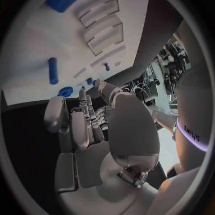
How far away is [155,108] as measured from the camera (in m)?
0.422

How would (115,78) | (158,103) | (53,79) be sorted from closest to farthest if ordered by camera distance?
(53,79) → (115,78) → (158,103)

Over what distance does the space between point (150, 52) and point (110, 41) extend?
24.0cm

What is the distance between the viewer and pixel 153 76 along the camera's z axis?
3.761ft

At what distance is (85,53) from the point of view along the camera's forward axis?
0.117m

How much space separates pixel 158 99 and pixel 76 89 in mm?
3128

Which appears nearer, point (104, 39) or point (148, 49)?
point (104, 39)

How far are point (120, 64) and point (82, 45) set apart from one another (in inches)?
6.95

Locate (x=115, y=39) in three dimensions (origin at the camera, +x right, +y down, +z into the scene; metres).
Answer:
(0.019, -0.106, 0.090)

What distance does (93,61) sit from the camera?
15.2 cm

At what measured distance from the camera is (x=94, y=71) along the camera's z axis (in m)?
0.200

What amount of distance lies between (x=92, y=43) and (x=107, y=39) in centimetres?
2.9

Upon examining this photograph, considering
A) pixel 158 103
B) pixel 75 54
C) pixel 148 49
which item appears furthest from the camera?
pixel 158 103

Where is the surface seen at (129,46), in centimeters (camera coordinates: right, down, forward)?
(6.9, -14.5, 14.0)

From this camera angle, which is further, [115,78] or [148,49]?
[115,78]

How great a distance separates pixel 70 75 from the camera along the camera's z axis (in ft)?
0.523

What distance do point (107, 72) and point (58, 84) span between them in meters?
0.197

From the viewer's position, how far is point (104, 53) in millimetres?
138

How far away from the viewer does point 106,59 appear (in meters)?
0.159

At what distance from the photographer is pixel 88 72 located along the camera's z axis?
18.8 cm

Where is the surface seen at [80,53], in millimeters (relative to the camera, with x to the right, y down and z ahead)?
(-58, -95, 108)

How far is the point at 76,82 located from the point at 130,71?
0.322m
